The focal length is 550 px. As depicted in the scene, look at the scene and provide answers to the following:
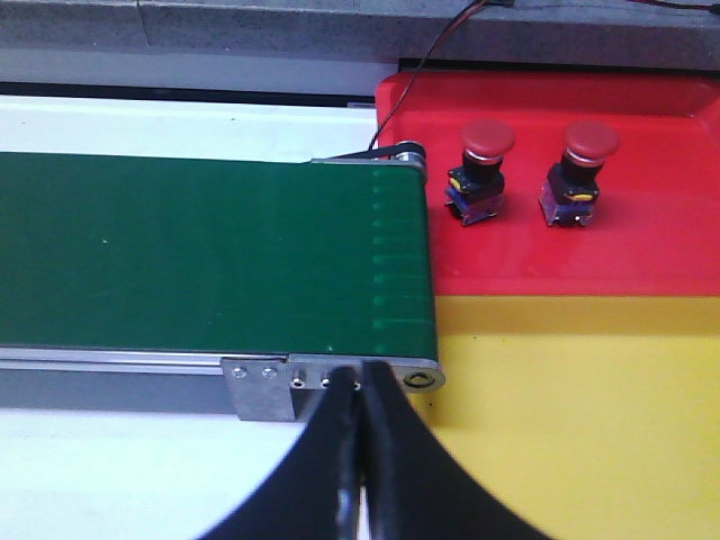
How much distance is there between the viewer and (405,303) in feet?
0.987

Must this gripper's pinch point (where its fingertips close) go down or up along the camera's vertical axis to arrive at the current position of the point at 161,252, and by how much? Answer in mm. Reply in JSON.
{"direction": "up", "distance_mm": 34}

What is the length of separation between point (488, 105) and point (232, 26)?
24.1 cm

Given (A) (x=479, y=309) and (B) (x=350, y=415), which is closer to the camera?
(B) (x=350, y=415)

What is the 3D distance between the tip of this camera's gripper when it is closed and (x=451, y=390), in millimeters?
237

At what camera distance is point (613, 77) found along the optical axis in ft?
1.649

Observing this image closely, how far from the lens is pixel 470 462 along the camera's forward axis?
31.3 centimetres

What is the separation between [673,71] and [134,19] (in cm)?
47.3

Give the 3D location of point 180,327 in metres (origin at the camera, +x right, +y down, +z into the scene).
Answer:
(-0.091, 0.037, 0.288)

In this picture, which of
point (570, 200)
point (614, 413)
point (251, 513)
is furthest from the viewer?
point (570, 200)

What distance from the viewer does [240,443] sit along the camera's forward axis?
32.1cm

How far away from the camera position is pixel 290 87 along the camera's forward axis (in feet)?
1.739

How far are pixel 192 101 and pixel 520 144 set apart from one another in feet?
1.021

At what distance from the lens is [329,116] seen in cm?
52.5

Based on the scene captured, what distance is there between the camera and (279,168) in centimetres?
36.9

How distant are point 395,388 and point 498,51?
0.442 m

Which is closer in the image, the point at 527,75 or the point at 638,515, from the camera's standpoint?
the point at 638,515

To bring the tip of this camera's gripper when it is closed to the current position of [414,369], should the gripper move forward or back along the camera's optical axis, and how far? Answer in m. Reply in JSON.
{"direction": "forward", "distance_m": 0.160}

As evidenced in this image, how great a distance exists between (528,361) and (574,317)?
42mm

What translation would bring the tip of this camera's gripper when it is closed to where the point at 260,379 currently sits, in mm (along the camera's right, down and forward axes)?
(-53, 32, 174)

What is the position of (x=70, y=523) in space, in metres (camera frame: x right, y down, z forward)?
(-0.149, 0.139, 0.291)

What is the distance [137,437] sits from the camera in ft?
1.056

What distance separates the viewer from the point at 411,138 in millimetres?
502

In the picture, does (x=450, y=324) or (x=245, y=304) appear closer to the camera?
(x=245, y=304)

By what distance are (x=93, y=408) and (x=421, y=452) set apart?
30.9 cm

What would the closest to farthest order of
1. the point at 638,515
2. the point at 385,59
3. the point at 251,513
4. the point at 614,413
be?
the point at 251,513
the point at 638,515
the point at 614,413
the point at 385,59

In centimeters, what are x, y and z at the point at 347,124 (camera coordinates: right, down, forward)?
(-0.9, -12.4, 51.8)
